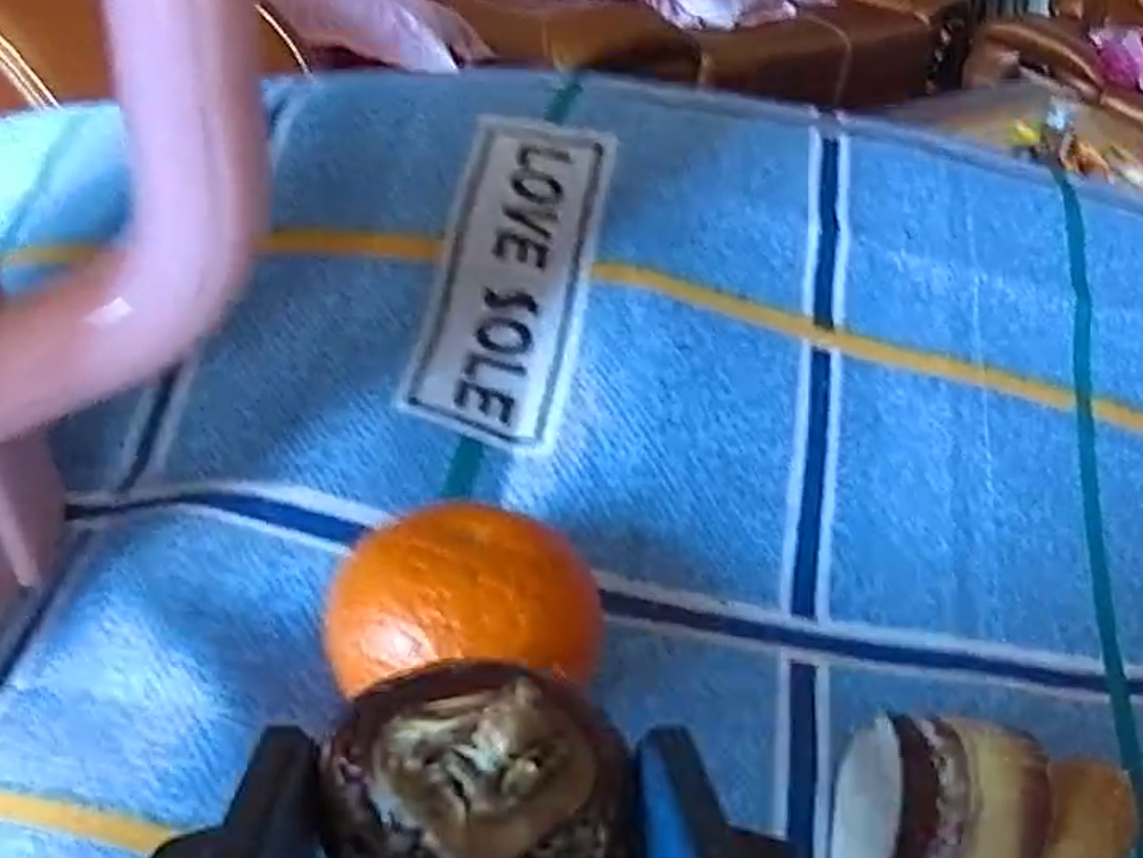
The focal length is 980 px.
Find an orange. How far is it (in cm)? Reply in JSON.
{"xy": [464, 608], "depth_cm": 15.2}
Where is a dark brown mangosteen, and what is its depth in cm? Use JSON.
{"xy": [483, 810], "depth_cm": 10.4}
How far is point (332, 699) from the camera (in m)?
0.17
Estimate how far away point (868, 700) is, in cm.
18.2
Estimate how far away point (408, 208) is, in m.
0.24
